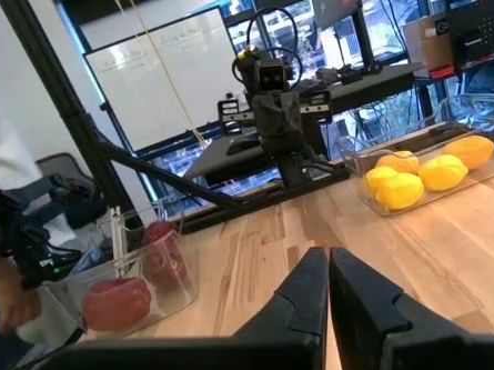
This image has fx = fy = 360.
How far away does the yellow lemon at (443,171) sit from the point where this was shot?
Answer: about 0.537 m
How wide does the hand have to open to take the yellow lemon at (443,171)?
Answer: about 0.064 m
